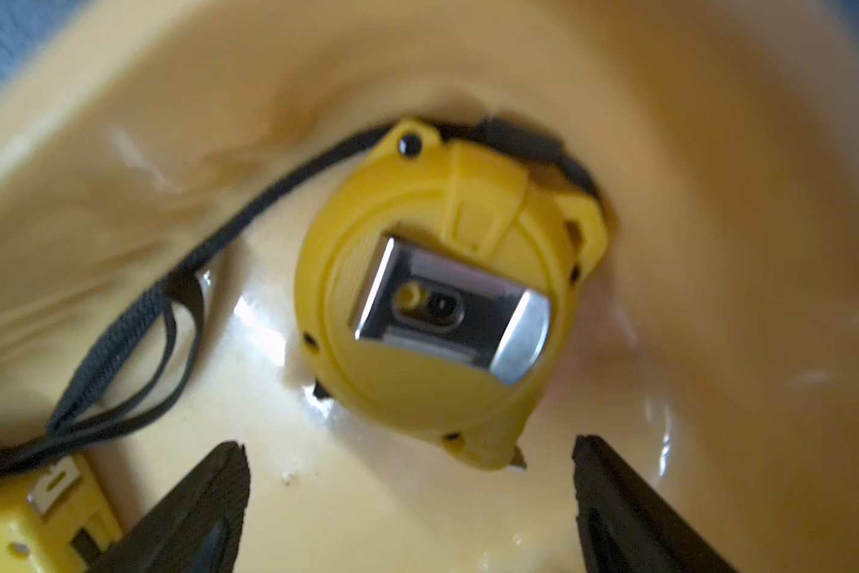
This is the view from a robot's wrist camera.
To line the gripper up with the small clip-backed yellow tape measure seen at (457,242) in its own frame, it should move 0.3 in right and 2.1 in up.
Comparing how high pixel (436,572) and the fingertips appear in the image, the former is lower.
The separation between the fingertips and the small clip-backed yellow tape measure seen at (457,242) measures 2.2 in.
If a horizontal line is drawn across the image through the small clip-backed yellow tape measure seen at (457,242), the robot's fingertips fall below it.
